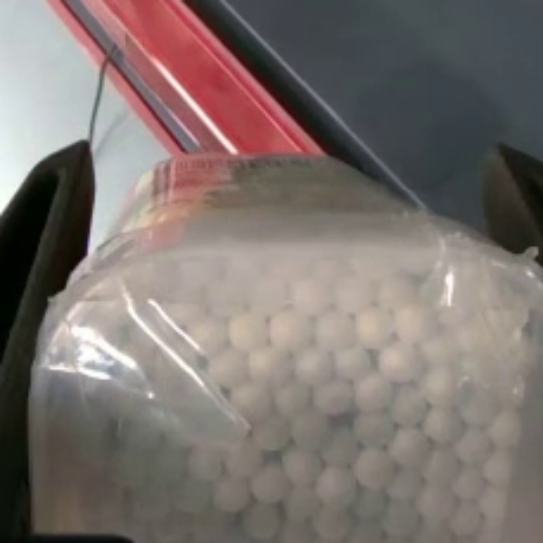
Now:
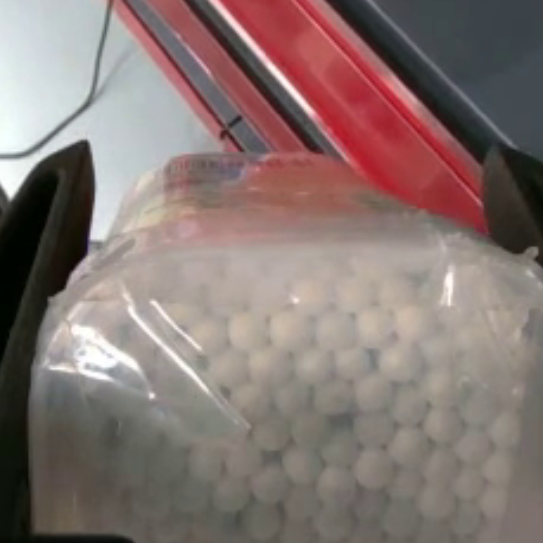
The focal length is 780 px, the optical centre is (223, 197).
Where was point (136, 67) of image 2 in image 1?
[129, 133]
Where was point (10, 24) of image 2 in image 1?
[6, 93]
